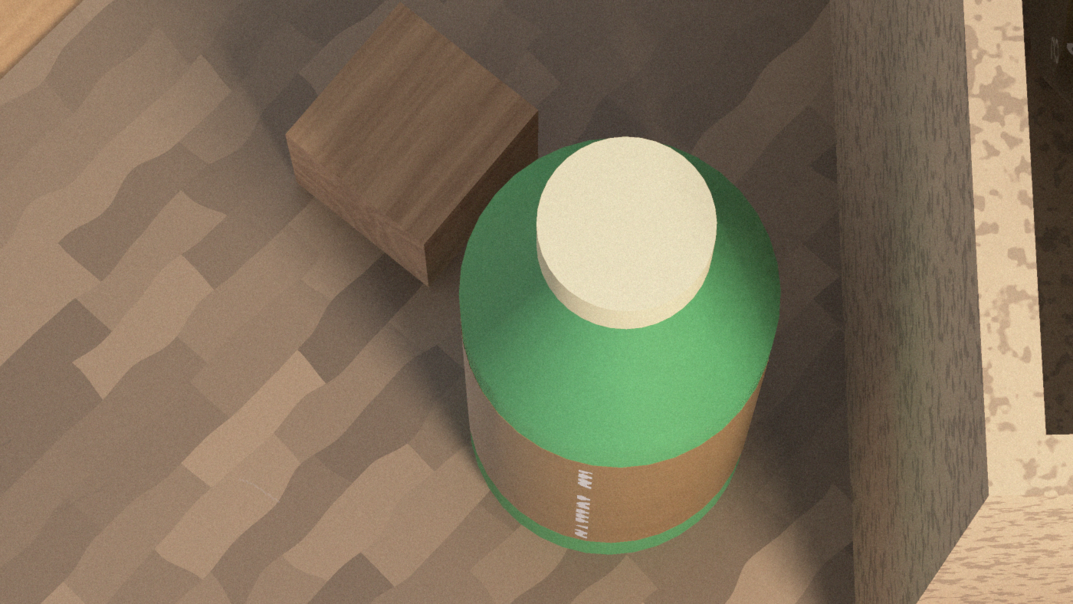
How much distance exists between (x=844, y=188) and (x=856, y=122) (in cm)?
3.1

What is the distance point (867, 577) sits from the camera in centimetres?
73.0

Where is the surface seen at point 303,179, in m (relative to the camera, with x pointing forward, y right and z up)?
(0.770, -0.049, 0.026)

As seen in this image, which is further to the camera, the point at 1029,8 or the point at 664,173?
the point at 1029,8

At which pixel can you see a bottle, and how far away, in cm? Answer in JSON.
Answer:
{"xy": [615, 341], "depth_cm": 62.7}

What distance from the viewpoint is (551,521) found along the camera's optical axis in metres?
0.736

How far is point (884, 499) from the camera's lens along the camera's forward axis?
2.270 ft

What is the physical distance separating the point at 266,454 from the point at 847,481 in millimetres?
121

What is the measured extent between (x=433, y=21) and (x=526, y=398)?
16.0 centimetres

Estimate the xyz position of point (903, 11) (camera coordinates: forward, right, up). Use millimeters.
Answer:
(641, 64, 51)

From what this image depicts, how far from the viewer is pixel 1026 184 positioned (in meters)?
0.550

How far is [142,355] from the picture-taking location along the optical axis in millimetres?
769

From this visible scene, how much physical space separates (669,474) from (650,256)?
83 millimetres

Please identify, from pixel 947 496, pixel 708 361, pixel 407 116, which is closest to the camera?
pixel 947 496

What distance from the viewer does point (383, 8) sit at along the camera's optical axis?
78.7 cm

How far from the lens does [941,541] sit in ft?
1.970

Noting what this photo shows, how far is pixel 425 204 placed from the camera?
739mm

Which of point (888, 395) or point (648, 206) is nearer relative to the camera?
point (648, 206)
